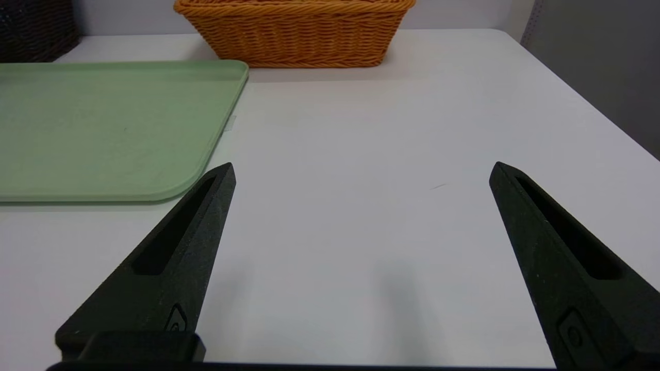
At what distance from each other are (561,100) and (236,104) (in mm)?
371

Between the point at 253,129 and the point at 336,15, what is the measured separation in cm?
17.0

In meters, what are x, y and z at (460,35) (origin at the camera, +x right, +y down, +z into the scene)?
(0.211, -0.253, 0.551)

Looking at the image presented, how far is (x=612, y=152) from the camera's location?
304mm

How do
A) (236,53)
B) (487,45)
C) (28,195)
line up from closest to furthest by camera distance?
(28,195), (236,53), (487,45)

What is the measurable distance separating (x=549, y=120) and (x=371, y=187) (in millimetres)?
220

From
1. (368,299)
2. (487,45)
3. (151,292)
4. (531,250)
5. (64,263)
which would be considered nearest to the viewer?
(151,292)

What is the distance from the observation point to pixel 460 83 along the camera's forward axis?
16.30 inches

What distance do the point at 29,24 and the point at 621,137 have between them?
0.725 m

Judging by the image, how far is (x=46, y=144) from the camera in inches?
12.74

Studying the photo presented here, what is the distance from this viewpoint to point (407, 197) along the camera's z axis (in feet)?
0.864

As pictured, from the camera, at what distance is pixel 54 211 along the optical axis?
10.21 inches

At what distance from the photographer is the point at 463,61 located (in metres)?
0.468

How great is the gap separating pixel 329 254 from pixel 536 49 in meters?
0.705

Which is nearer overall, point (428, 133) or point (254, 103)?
point (428, 133)

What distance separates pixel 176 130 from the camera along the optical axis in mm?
338

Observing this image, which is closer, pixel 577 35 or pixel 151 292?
pixel 151 292

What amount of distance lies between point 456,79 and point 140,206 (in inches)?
14.89

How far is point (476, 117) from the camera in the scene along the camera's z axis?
352mm

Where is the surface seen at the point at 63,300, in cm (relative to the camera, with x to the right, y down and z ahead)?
(-16.5, 6.9, 20.3)

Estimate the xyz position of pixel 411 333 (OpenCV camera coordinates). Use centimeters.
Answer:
(4.4, 8.1, 18.4)

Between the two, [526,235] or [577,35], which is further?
[577,35]

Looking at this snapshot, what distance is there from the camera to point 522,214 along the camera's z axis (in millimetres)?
98
